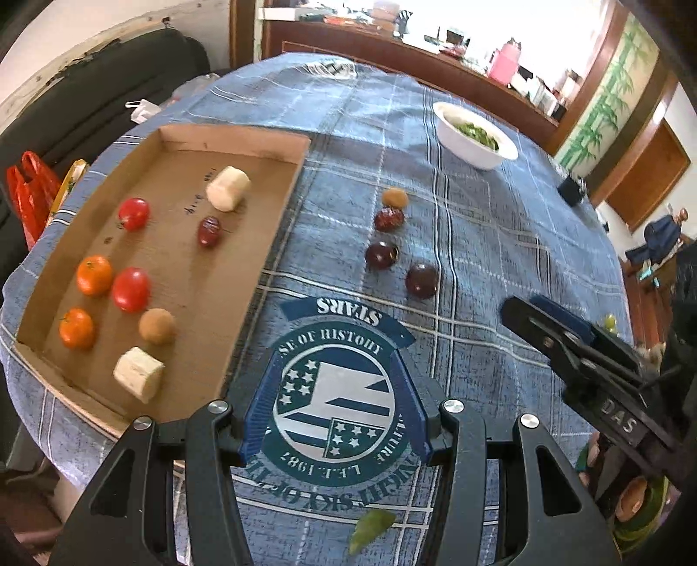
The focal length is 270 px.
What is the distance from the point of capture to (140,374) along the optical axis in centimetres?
12.6

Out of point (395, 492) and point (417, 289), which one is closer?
point (395, 492)

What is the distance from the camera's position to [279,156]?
0.889 ft

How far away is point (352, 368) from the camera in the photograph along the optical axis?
0.18 metres

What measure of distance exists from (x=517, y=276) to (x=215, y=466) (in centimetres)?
31.3

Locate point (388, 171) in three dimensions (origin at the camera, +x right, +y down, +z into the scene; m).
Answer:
(0.064, -0.137, 0.298)

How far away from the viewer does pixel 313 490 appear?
0.14 m

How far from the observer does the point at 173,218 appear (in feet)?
0.71

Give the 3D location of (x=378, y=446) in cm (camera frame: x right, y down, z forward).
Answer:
(3.0, 11.0, 15.9)

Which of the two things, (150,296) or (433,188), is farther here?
(433,188)

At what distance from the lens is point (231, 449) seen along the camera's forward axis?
61mm

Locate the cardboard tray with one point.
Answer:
(279, 217)

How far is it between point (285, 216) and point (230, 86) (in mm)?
338

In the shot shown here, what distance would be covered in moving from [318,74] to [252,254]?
46.6cm

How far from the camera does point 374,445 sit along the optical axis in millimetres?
159

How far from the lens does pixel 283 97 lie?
0.37 m

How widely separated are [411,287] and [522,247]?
0.636 feet

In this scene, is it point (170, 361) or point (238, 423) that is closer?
point (238, 423)
